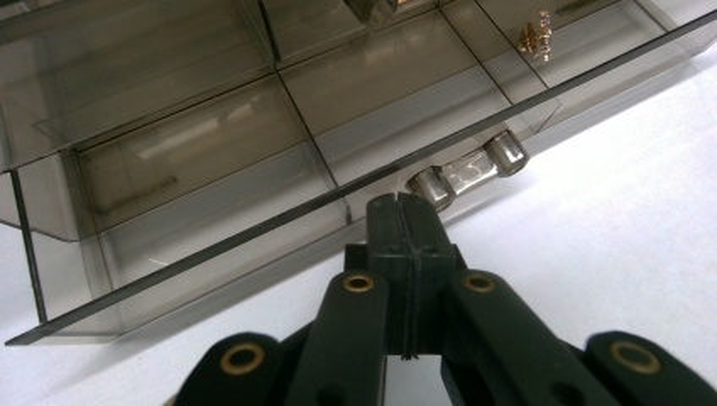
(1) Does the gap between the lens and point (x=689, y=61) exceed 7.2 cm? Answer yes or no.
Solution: yes
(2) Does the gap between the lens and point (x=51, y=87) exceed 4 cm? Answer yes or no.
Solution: yes
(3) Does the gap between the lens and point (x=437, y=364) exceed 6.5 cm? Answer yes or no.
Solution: yes
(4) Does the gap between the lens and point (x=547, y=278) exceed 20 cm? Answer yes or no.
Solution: no
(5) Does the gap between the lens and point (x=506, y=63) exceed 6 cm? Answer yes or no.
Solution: yes
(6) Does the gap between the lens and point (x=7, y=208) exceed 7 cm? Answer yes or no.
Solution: yes
